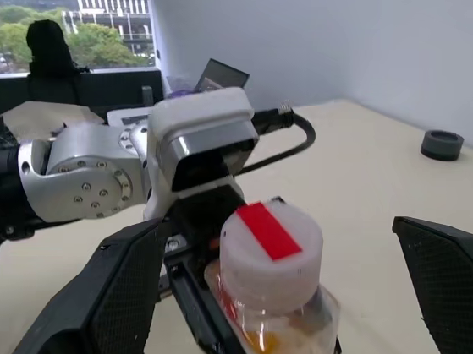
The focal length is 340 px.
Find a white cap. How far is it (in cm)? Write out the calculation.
Pixel: (280, 285)
Edge pixels: (220, 253), (321, 260)
Span in the image = √((321 − 220)² + (260 − 253)²) = 101 px
Real span ≈ 3.6 cm
Depth = focal length × real span ÷ span in the image = 340 × 3.6 ÷ 101 = 12.1 cm
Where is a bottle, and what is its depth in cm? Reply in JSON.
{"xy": [263, 280], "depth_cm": 11.4}
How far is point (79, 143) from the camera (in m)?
0.218
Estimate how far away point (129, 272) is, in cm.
7.0
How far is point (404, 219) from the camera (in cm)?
9.9
